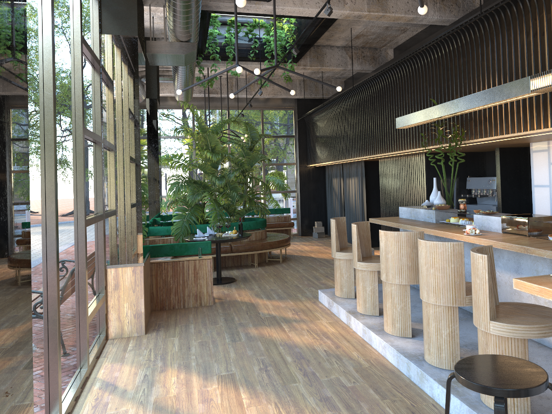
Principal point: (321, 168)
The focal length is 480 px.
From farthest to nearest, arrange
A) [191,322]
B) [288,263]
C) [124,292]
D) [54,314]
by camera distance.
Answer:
[288,263] → [191,322] → [124,292] → [54,314]

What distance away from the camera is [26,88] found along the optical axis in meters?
1.45

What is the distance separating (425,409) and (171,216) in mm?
10488

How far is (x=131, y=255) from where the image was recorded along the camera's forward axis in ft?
17.0

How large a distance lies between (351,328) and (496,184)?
3.73 m

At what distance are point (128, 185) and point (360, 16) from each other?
3.99m

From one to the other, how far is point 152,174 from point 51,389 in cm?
620

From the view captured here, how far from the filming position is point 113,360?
4.45 meters

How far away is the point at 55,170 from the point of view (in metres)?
3.22

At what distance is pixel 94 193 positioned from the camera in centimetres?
494

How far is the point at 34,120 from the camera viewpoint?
3001 mm

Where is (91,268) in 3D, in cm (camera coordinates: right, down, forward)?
(-224, 98, 467)

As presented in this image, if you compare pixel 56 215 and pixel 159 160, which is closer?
pixel 56 215

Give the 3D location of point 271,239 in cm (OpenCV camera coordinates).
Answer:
(-100, 141, 957)

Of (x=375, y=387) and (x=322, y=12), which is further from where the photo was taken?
(x=322, y=12)

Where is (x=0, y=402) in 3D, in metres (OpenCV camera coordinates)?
(-0.80, 0.58, 1.19)

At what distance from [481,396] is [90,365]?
3275 mm

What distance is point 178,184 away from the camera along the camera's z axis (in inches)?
385

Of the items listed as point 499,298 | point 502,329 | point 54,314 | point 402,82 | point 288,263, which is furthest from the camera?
point 288,263

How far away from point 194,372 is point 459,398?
7.31 ft

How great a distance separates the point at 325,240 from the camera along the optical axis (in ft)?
41.8

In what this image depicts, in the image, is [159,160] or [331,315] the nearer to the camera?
[331,315]

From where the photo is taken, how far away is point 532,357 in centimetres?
381
